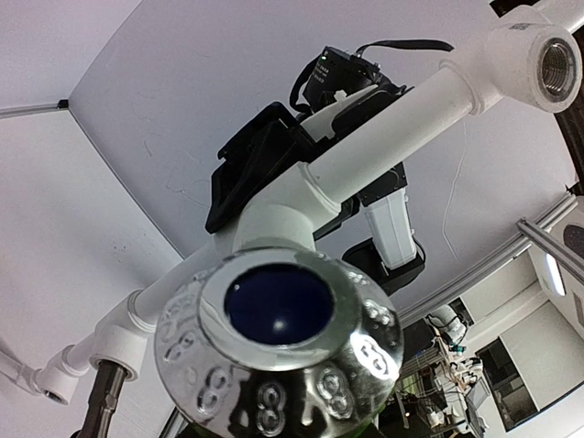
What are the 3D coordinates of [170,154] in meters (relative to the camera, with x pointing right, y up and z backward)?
(-0.293, 0.155, -0.703)

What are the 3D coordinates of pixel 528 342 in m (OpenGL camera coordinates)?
(3.251, -1.699, -3.213)

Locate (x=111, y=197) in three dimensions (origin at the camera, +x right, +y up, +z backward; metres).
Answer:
(-0.432, 0.050, -0.661)

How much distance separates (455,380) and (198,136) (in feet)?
9.231

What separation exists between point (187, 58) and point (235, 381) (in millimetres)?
718

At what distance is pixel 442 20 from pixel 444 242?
0.506 m

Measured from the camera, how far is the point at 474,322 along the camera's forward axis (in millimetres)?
3881

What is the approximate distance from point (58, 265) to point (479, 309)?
4.711 meters

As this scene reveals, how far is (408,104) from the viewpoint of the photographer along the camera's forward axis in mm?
145

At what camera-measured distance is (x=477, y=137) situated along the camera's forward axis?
23.32 inches

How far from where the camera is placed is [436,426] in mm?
2365

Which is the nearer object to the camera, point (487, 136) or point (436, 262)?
point (487, 136)

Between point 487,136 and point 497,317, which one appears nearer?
point 487,136

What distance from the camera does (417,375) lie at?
2.684 metres

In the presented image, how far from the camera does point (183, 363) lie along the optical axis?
81mm

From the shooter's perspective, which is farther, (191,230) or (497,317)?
(497,317)

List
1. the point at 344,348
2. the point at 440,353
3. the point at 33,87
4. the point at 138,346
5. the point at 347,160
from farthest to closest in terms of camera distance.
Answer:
1. the point at 440,353
2. the point at 33,87
3. the point at 138,346
4. the point at 347,160
5. the point at 344,348

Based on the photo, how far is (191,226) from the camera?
29.81 inches

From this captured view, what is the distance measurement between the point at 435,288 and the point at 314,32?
66.6 cm

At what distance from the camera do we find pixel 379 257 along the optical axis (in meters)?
0.444

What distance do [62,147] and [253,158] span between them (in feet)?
2.209

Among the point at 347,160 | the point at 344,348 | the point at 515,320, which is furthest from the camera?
the point at 515,320

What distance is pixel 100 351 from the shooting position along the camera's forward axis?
18.5cm
